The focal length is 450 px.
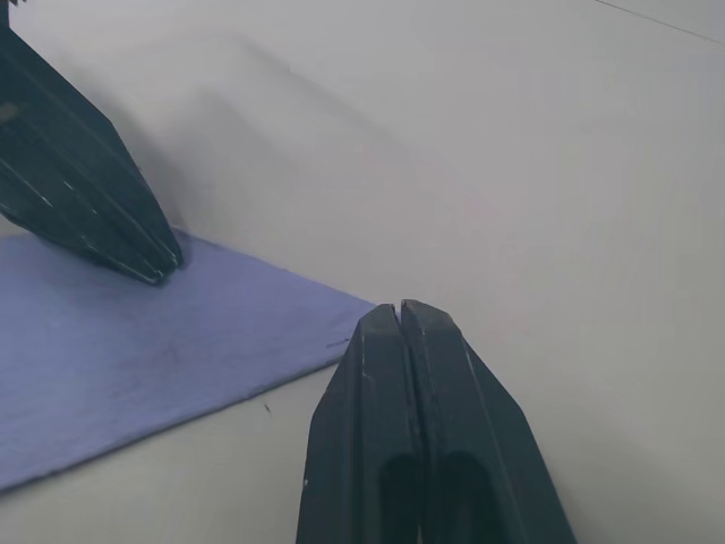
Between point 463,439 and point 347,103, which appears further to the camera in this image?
point 347,103

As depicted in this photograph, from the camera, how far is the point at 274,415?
0.09 meters

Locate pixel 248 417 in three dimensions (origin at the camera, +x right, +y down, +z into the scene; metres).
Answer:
(-0.024, 0.031, 0.092)

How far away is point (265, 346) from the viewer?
0.334 ft

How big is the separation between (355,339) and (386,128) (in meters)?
0.10

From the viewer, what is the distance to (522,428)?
6.3 cm

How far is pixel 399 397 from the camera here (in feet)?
0.21

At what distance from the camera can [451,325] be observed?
79 mm

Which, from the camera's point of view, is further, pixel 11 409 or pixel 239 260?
pixel 239 260

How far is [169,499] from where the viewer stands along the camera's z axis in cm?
8.3

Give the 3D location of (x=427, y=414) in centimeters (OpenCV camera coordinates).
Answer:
(0.9, 2.0, 6.1)

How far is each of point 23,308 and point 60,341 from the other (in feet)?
0.05

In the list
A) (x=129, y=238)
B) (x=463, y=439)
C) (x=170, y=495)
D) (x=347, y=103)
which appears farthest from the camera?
(x=347, y=103)

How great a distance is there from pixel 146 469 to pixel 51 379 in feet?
0.11

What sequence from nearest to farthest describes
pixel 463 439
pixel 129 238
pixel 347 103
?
pixel 463 439 < pixel 129 238 < pixel 347 103

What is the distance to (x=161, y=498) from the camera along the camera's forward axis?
8.3 centimetres

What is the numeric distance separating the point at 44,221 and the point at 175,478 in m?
0.07

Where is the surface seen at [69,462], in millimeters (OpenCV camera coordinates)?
(-58, 38, 86)

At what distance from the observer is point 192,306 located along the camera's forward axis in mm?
109

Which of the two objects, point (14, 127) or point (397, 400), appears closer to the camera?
point (397, 400)

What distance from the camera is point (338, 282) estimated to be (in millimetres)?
114

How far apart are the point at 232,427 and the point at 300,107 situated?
4.79 inches

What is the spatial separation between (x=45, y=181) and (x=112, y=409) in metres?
0.06
